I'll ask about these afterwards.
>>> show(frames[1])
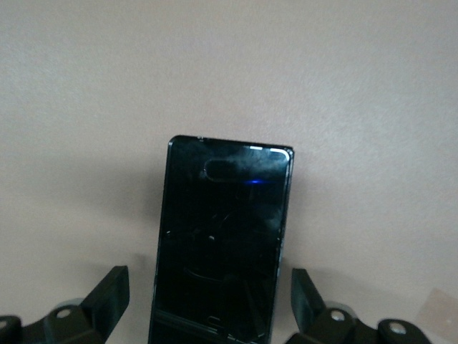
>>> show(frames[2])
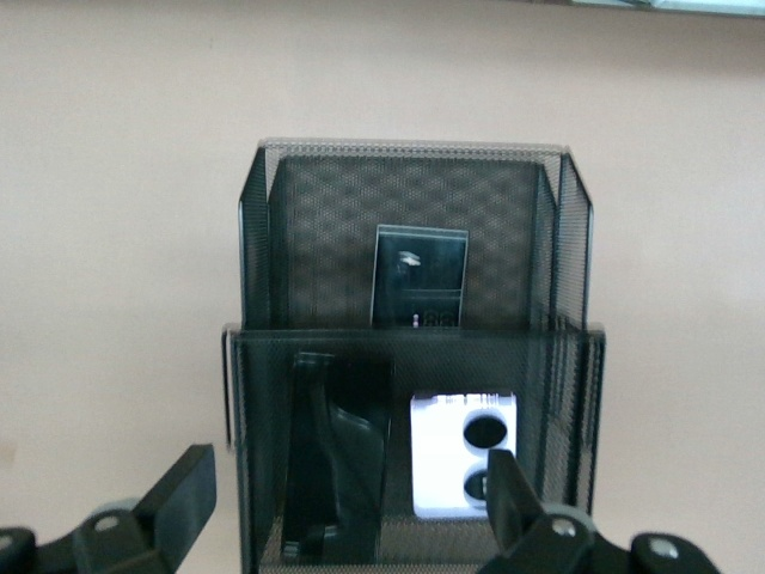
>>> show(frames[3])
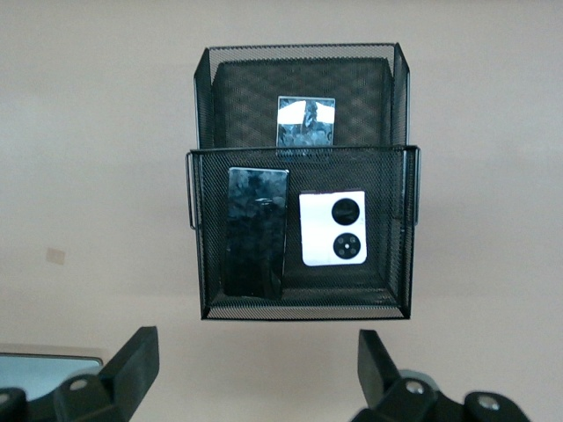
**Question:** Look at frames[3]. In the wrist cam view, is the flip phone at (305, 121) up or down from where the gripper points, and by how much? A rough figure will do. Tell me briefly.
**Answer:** 15 cm up in the tool frame.

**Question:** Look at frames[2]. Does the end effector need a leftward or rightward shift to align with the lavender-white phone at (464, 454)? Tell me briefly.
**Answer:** Right, judging by the image.

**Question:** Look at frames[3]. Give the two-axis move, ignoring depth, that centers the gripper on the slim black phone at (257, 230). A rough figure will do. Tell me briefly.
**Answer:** About 2 cm to the left and 1 cm up.

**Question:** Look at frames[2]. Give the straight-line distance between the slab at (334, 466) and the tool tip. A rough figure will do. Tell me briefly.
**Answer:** Approximately 20 cm.

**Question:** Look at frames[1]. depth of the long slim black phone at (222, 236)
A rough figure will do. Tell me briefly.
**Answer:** Approximately 14 cm.

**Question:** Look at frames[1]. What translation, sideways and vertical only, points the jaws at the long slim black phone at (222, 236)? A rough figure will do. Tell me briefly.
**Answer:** 1 cm to the right and 3 cm up, roughly.

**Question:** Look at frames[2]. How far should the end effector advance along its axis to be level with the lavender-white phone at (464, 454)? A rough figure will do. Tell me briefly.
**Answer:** Looks like 16 cm.

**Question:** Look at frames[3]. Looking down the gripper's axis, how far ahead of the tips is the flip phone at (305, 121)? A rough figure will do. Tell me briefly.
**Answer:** Around 36 cm forward.

